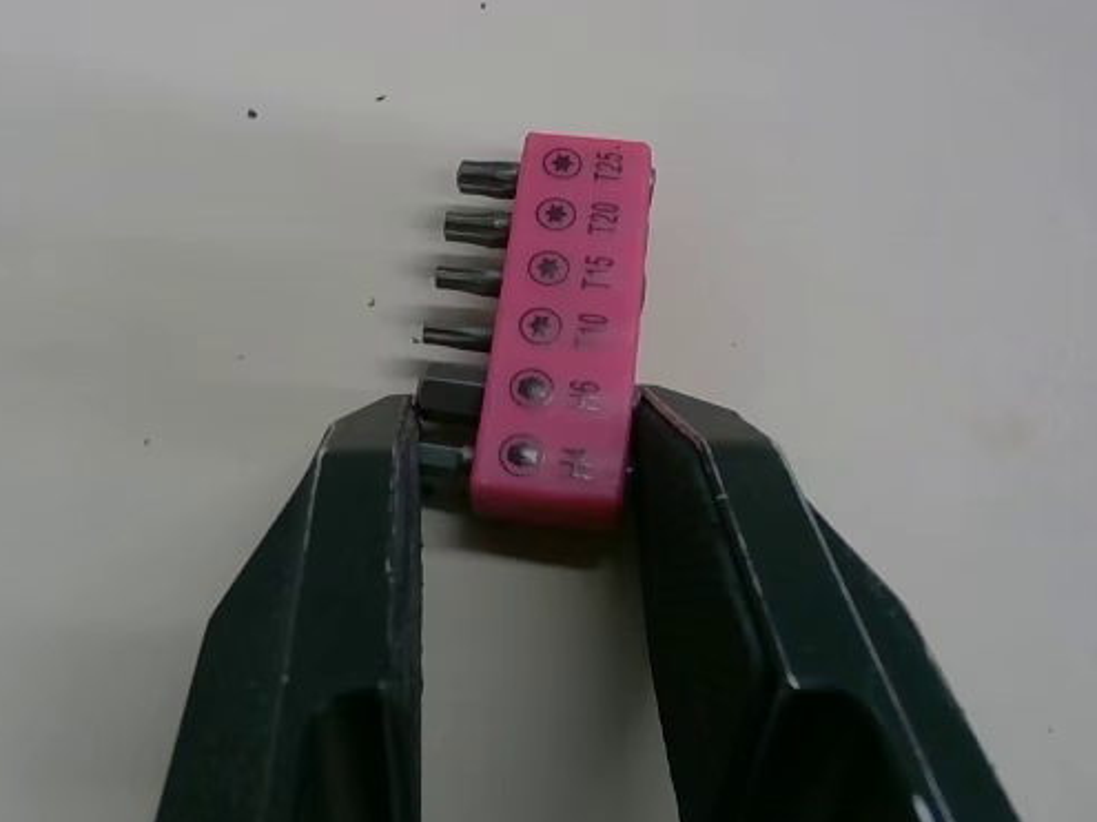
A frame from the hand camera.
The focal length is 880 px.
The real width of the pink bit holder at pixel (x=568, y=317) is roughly 0.6 in.
